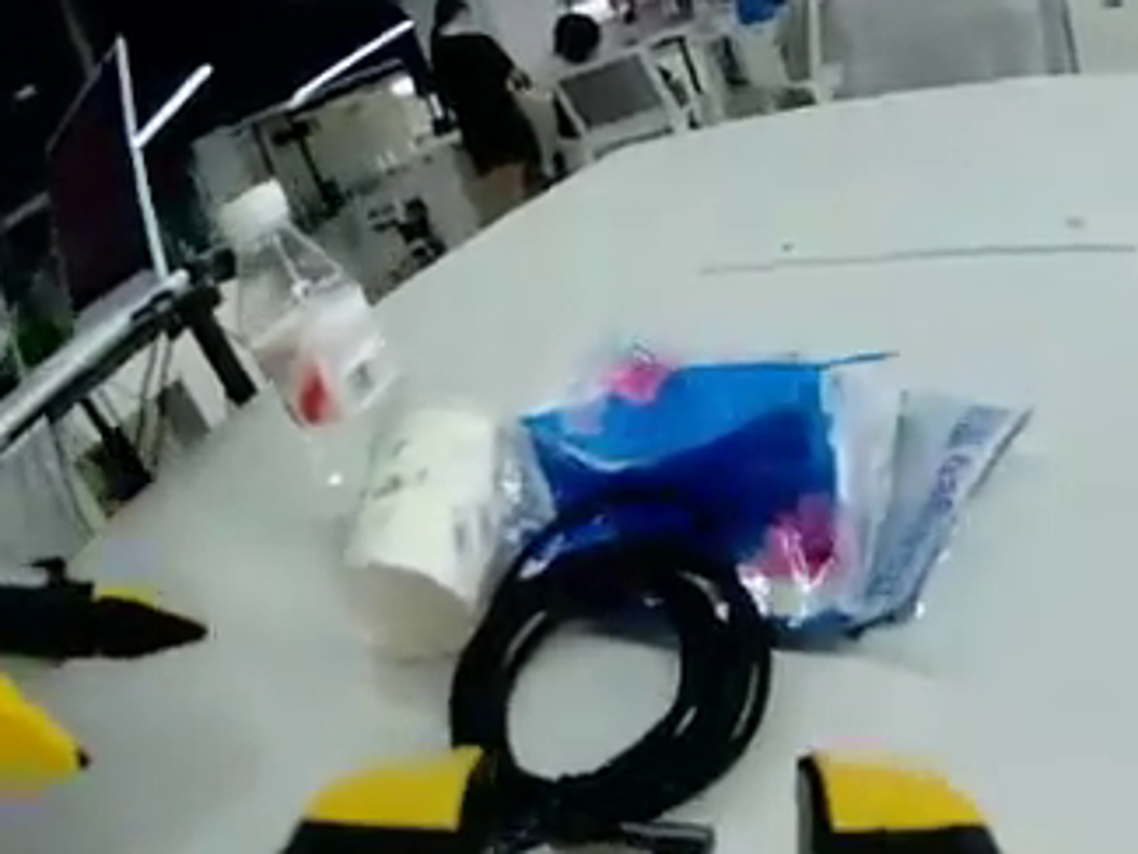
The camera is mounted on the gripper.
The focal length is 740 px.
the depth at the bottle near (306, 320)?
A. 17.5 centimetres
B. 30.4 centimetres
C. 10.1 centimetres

B

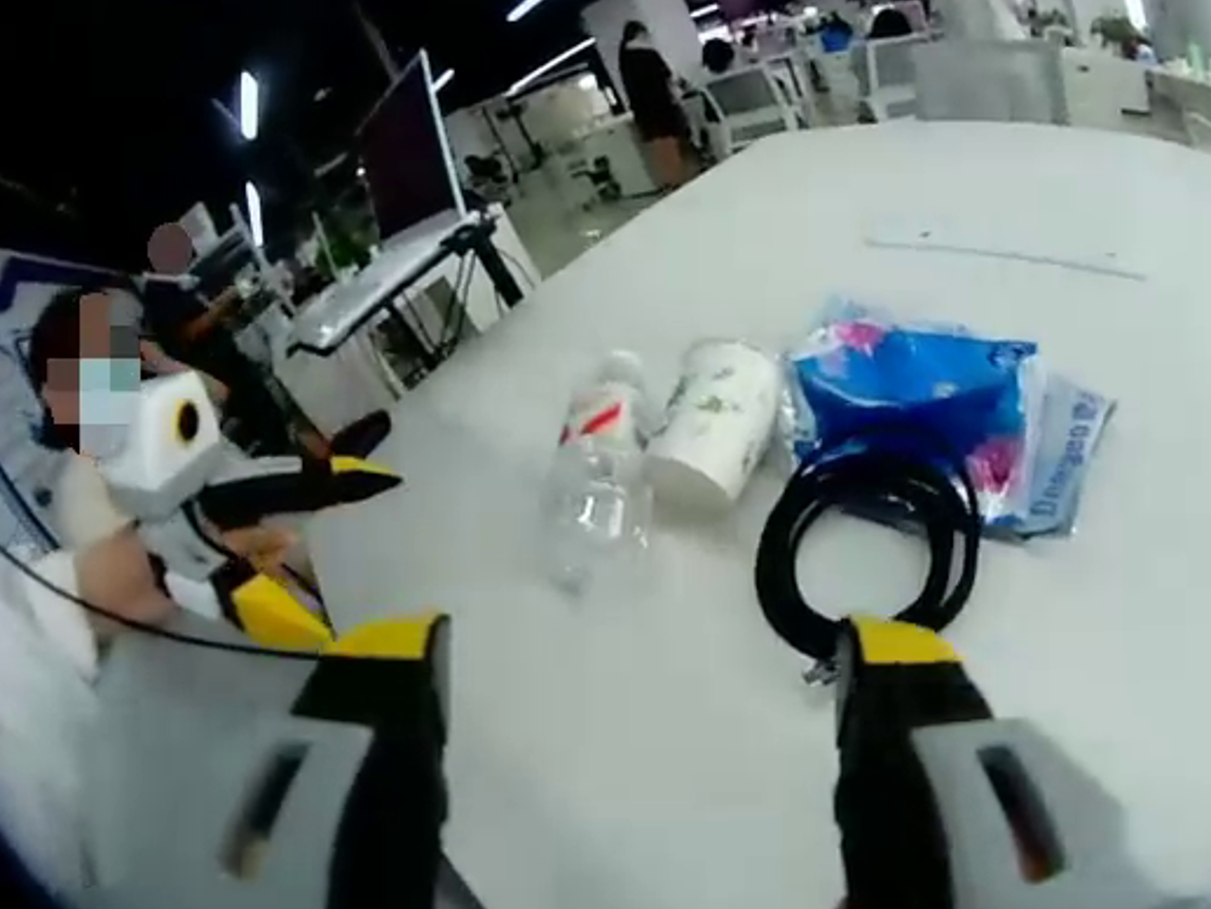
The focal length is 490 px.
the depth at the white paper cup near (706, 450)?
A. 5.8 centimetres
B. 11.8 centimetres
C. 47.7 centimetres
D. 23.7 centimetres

D

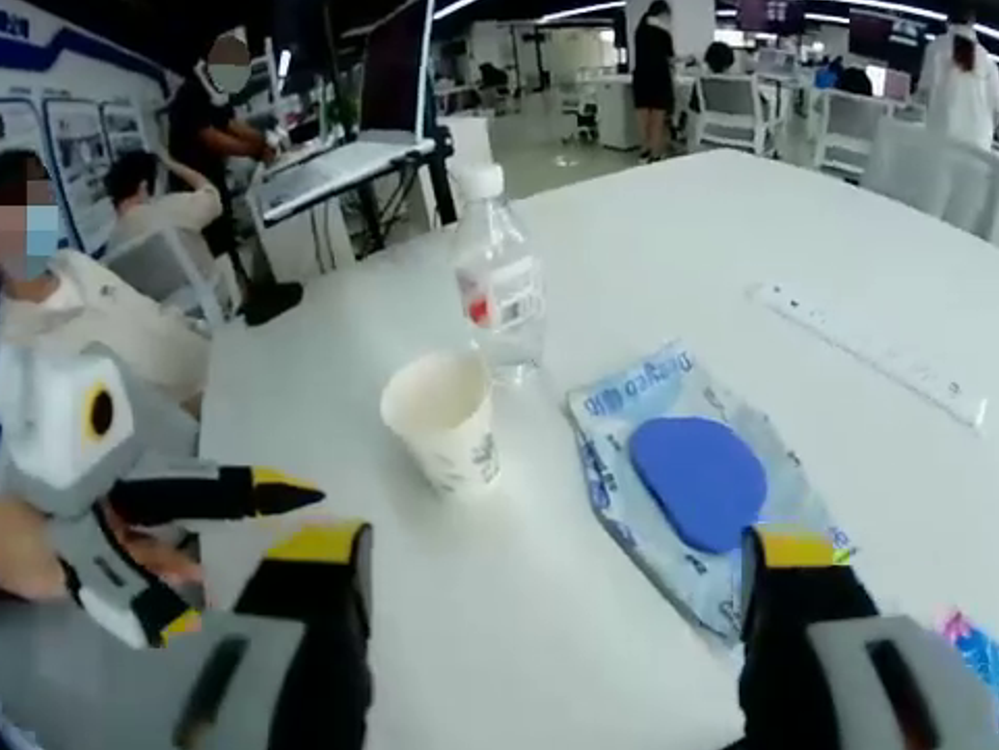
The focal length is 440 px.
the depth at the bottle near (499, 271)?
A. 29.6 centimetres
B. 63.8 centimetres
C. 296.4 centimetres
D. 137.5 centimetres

A

